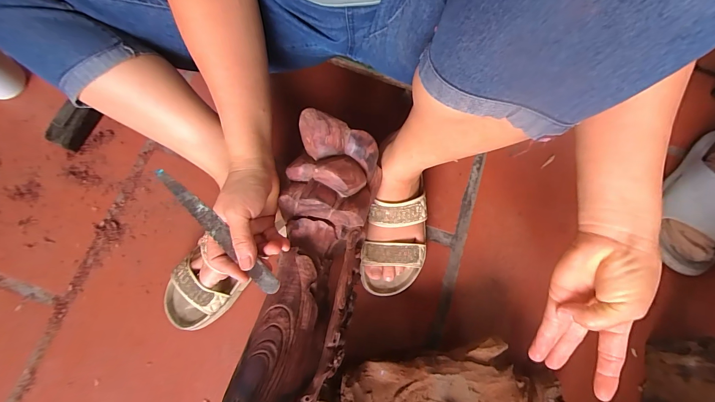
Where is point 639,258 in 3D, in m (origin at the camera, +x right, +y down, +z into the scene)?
(0.221, 0.045, 0.257)

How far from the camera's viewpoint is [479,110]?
20.9 cm

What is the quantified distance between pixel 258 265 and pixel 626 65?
12.39 inches

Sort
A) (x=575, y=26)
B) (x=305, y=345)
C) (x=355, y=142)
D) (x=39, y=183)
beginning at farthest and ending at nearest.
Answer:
(x=39, y=183) → (x=355, y=142) → (x=305, y=345) → (x=575, y=26)

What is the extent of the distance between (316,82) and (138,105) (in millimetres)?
271

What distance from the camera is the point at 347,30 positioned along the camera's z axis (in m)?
0.370

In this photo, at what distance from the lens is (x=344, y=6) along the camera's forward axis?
1.093 feet

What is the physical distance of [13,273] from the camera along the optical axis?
46.6cm

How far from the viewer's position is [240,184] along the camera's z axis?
0.330 m

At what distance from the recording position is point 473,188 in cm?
52.2

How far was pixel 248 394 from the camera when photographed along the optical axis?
0.283 meters

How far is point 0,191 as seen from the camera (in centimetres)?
48.9

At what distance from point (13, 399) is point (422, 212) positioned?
595mm

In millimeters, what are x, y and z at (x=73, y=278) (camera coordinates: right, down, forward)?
(-406, 110, 470)

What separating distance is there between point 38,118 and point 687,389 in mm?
1008

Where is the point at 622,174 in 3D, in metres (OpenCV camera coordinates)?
(0.216, -0.022, 0.268)

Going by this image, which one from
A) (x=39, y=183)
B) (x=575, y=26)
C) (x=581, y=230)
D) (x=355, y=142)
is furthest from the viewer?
(x=39, y=183)

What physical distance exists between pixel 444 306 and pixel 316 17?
0.413 metres

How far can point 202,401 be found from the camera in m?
0.436

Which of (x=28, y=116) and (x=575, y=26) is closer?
(x=575, y=26)

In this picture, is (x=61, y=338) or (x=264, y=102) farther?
(x=61, y=338)

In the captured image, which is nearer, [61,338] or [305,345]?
[305,345]

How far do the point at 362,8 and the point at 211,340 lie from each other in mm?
456
